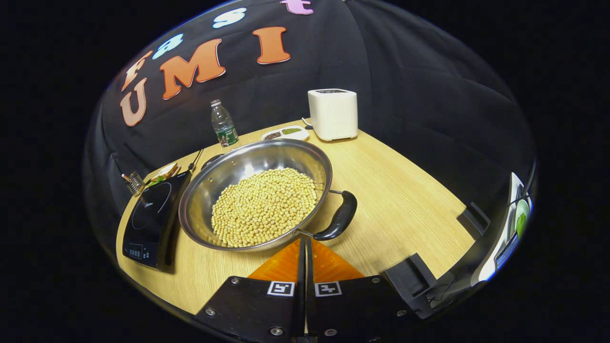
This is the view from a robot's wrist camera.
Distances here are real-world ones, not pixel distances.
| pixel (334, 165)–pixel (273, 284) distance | 0.312 m |
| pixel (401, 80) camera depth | 0.490 m |
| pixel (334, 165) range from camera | 0.348 m |
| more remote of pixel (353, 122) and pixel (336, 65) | pixel (336, 65) |
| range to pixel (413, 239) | 0.165 m |
